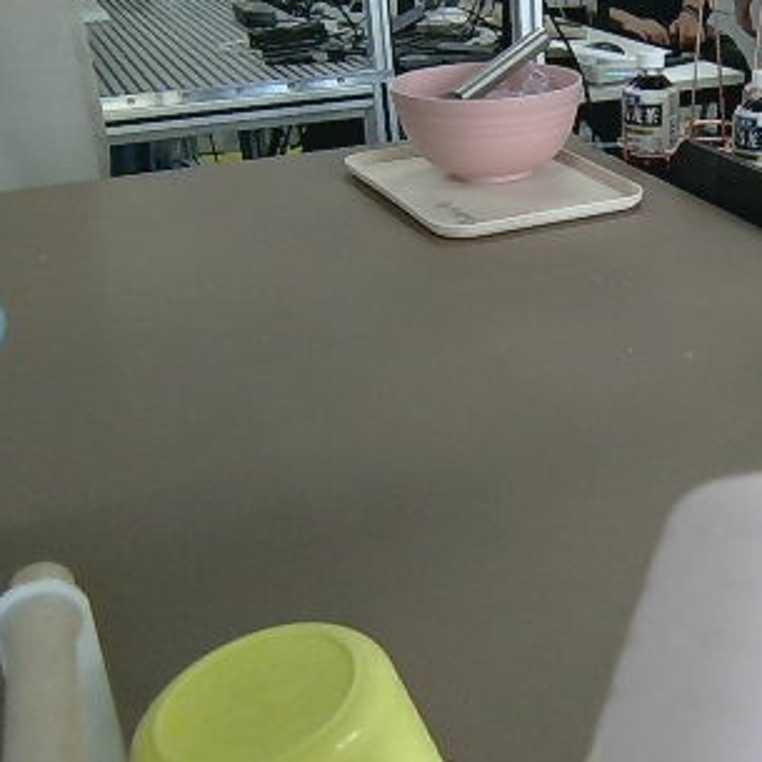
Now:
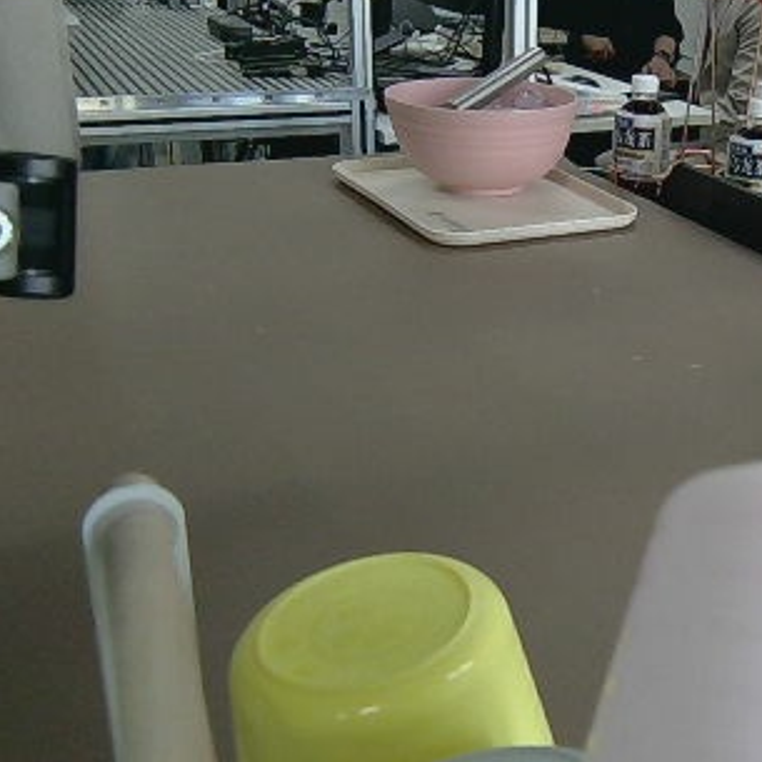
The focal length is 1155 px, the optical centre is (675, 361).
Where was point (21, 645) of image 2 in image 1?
hidden
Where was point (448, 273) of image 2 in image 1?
[454, 265]
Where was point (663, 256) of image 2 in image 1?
[668, 237]
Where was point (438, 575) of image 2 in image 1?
[327, 647]
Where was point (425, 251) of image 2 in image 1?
[432, 243]
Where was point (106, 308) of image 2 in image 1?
[115, 321]
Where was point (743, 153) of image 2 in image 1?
[748, 126]
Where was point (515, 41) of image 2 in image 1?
[521, 20]
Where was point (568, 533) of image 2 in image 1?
[552, 538]
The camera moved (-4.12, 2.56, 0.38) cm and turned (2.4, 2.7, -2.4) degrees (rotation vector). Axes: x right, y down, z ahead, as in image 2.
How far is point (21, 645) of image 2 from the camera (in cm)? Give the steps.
Match in image 1: hidden, so can't triangulate
Depth ≈ 47.5 cm
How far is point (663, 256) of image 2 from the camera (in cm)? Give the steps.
Match in image 1: (668, 237)
Lens distortion: small
Corrected for the turn = (668, 237) rotated by (-2.4, -2.7, 2.4) degrees = (618, 284)
Shift in x = 618 − 663 = -45 px
Pixels from centre = 618 − 675 = -57 px
Depth = (focal length × move right − pixels from centre × move ahead) / shift = (1155 × (-4.12) − (-57) × 0.38) / (-45) = (-4758.6 − (-21.66)) / (-45) = -4736.94 / (-45) = 105.3 cm
